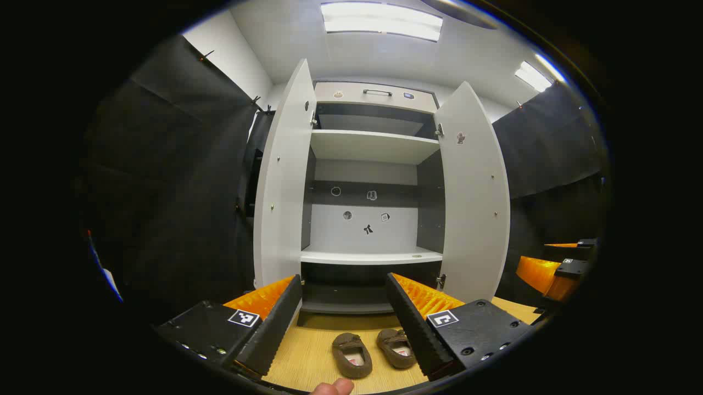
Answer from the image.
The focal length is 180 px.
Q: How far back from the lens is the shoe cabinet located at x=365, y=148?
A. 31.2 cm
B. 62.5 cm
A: B. 62.5 cm
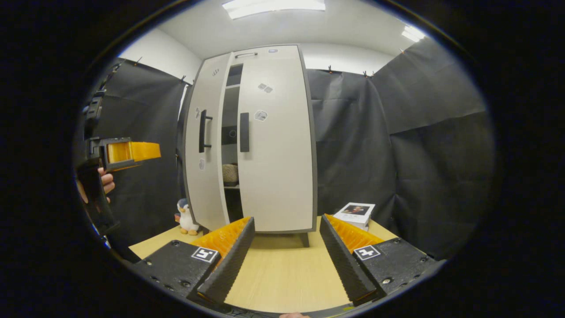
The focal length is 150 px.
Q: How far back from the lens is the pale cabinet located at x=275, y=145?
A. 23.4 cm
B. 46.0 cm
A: B. 46.0 cm
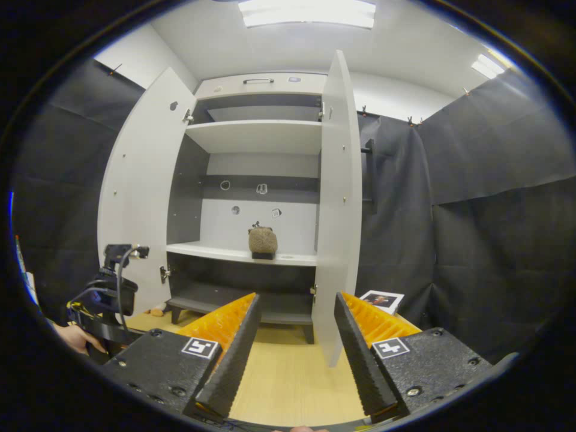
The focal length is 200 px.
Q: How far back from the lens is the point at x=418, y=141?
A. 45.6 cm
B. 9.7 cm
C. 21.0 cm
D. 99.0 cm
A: D. 99.0 cm
